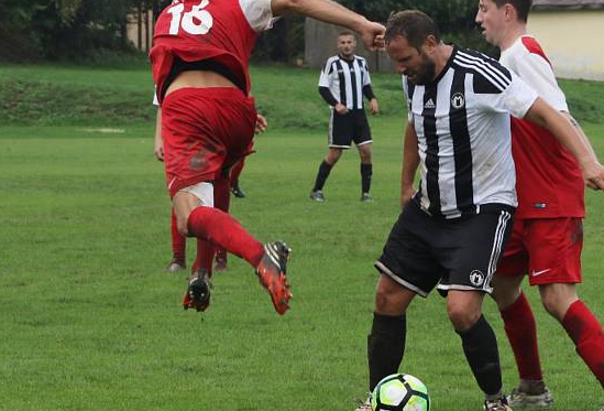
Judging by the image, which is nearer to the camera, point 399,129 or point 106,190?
point 106,190

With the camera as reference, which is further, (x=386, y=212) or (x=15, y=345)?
(x=386, y=212)

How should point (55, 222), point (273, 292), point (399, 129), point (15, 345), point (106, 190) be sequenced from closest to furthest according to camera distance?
1. point (273, 292)
2. point (15, 345)
3. point (55, 222)
4. point (106, 190)
5. point (399, 129)

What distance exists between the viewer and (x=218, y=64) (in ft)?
42.9

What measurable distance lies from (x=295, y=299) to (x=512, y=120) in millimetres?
7376

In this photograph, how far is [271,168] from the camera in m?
43.3

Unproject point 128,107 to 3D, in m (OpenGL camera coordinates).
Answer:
(-4.69, 2.64, -68.17)

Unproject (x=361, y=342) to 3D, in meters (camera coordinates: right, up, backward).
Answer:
(0.37, -0.86, -15.95)

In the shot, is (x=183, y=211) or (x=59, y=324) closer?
(x=183, y=211)

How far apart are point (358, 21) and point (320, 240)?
1379cm

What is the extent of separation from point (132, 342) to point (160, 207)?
52.2 ft

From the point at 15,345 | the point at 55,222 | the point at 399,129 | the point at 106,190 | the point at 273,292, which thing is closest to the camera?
the point at 273,292

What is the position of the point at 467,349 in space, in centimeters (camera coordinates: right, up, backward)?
(76, -67, -1172)

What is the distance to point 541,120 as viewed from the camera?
11117 millimetres

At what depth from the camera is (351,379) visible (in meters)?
13.9

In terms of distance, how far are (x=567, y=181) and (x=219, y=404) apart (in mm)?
2177

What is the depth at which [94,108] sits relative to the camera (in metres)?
68.1

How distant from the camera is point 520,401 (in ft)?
41.2

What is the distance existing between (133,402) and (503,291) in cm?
196

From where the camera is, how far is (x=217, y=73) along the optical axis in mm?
13117

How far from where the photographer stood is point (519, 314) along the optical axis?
12.5 meters

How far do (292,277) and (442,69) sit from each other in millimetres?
9846

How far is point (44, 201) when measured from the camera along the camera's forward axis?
33710 mm
